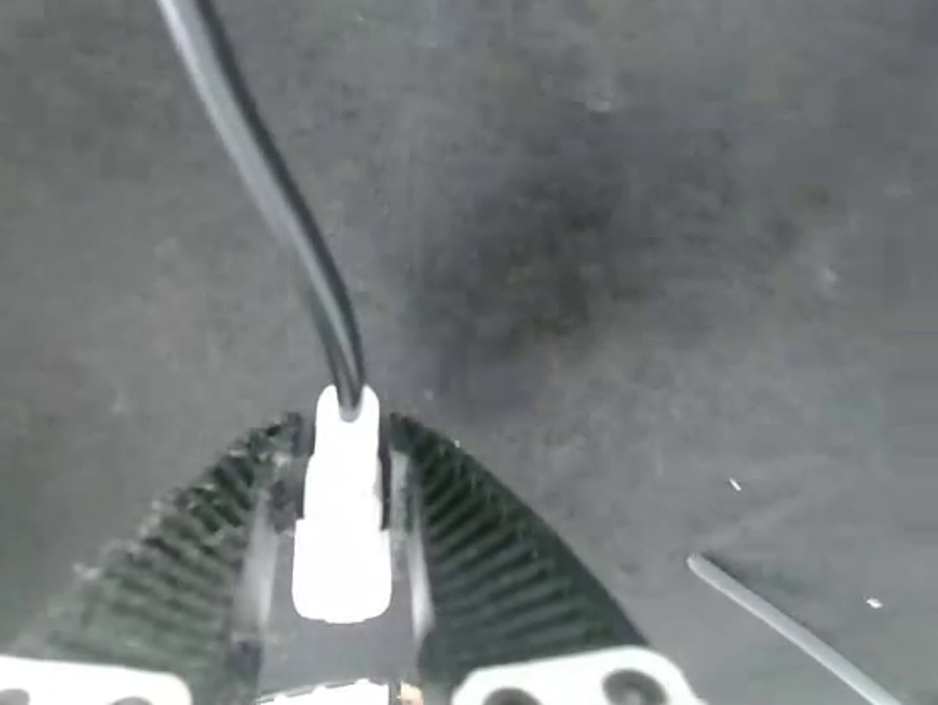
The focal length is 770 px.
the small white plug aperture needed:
0.5 in.
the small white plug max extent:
1.3 in.
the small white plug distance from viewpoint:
4.6 in.
